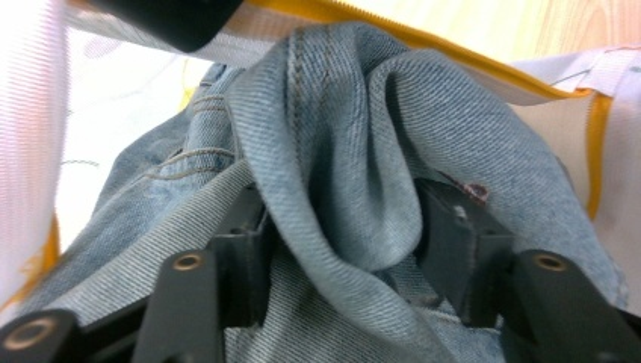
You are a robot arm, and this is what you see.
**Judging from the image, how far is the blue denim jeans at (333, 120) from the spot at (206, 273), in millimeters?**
The distance is about 44 millimeters.

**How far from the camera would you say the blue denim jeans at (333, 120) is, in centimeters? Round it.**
I'd say 8 centimeters.

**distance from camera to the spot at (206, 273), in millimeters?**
Depth: 62 millimeters.

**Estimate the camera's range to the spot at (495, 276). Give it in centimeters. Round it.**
7 centimeters, roughly.

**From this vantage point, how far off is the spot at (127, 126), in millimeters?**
Roughly 288 millimeters.

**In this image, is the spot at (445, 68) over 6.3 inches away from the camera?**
no

